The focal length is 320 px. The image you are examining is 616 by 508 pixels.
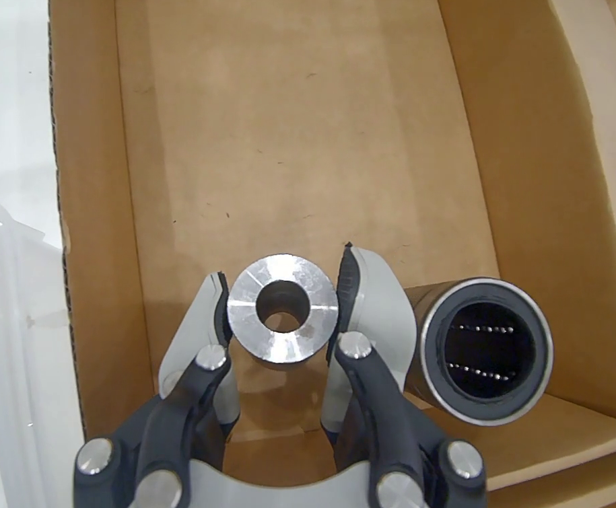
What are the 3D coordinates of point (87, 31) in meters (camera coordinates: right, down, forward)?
(-0.102, -0.104, 0.143)

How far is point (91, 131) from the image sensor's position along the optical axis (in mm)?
134

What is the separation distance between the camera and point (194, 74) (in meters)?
0.183

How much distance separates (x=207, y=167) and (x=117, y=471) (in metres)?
0.149

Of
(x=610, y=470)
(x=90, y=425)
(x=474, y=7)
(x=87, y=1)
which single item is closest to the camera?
(x=90, y=425)

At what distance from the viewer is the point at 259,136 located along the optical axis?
0.598ft

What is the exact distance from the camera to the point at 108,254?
5.12 inches

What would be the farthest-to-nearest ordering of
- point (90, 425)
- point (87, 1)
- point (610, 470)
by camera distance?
point (87, 1) > point (610, 470) > point (90, 425)

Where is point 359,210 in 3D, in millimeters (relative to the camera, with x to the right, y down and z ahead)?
(28, -24, 183)

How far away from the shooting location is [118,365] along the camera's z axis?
12.3cm

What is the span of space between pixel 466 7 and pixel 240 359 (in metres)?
0.237

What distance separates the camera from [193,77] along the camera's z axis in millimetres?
183

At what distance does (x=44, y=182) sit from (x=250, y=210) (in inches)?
4.50

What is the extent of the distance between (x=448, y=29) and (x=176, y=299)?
0.756 ft

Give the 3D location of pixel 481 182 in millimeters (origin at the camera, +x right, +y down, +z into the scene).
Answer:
(102, -42, 194)

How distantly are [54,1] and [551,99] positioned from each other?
215 mm

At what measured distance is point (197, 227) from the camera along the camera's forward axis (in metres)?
0.171

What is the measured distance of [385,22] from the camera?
202mm

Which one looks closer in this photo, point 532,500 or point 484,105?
point 532,500

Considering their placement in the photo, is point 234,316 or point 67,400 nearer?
point 234,316

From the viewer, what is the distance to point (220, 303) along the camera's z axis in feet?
0.349

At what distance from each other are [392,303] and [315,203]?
94 mm

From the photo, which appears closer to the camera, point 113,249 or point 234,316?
point 234,316
